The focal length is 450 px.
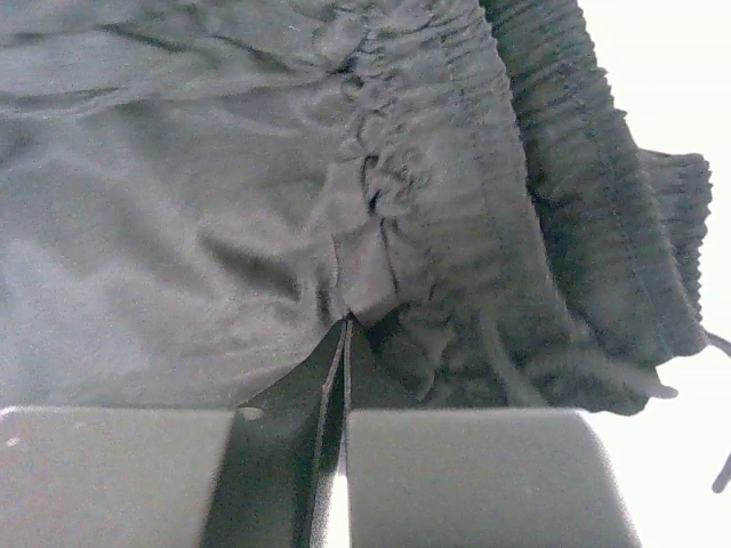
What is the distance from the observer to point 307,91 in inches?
5.52

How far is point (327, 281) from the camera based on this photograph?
0.145 m

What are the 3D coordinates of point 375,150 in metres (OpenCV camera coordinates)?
(0.003, -0.040, 0.136)

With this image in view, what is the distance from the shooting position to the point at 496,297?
0.132 m

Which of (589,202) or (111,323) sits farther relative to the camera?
(111,323)

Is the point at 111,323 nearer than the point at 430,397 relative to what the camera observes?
No

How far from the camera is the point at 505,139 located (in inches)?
4.93

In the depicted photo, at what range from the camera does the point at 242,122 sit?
145mm

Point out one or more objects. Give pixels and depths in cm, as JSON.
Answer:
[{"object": "waistband", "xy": [548, 171], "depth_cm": 13.1}]

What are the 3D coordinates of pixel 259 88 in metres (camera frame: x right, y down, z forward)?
(-0.034, -0.062, 0.143)

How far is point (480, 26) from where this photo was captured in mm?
124

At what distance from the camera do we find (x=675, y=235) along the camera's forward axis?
134 millimetres

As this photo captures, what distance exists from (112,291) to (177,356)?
3.3 centimetres

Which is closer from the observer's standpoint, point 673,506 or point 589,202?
point 589,202

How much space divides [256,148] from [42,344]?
113 mm

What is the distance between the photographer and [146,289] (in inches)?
6.16

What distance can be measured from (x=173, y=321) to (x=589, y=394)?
13.9cm

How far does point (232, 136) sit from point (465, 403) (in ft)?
0.369
